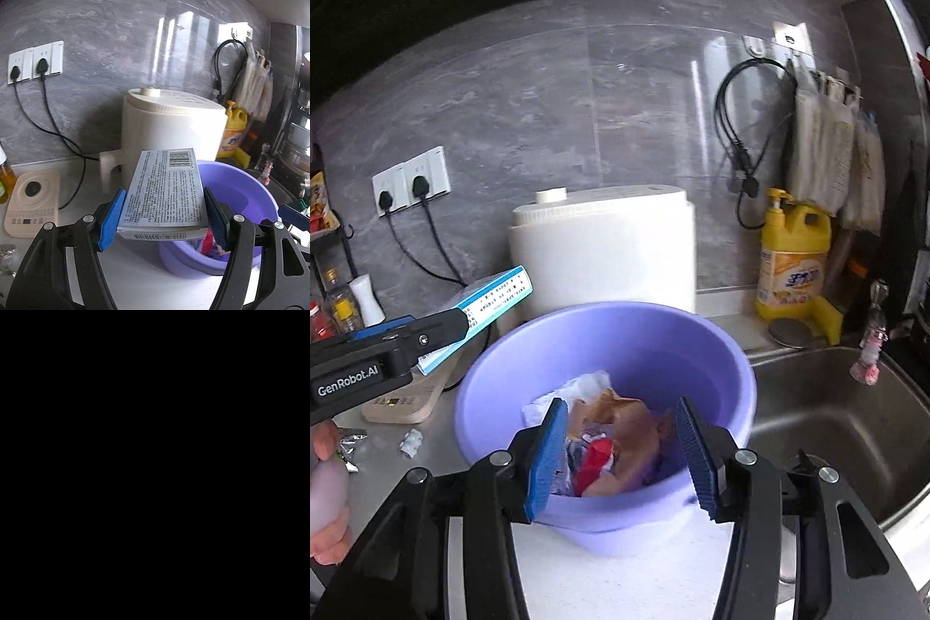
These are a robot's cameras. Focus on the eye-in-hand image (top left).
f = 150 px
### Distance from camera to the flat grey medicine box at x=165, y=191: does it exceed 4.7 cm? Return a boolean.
true

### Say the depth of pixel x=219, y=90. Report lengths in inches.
Pixel x=219, y=90 sits about 18.1 in away.

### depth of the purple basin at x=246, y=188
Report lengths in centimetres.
Maybe 22.9 cm.

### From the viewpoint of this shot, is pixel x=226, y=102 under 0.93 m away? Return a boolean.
true

